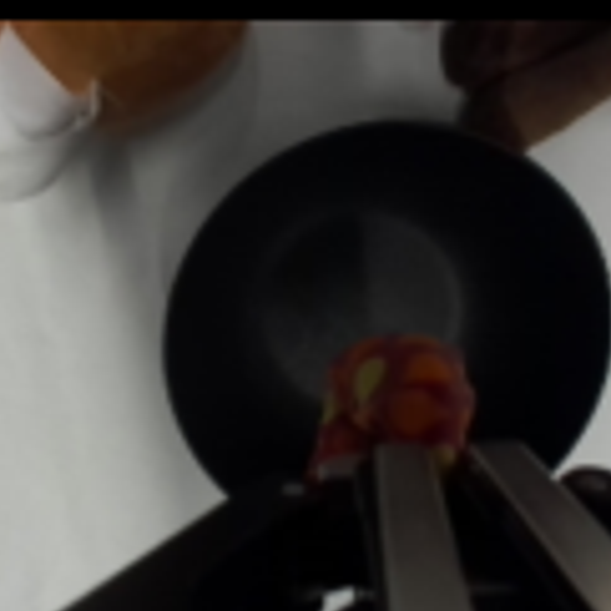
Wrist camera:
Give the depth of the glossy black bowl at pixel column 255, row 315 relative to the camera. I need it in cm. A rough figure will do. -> Roughly 28 centimetres from the viewpoint.
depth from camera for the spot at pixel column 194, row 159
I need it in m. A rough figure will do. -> The depth is 0.27 metres.
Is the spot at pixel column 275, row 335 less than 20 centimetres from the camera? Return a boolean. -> false
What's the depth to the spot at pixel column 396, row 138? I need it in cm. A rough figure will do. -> It's roughly 23 centimetres from the lens.
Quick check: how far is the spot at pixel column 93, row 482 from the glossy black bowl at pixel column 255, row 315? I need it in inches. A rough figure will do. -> It comes to 5 inches.
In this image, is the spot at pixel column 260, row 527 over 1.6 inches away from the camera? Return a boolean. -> true
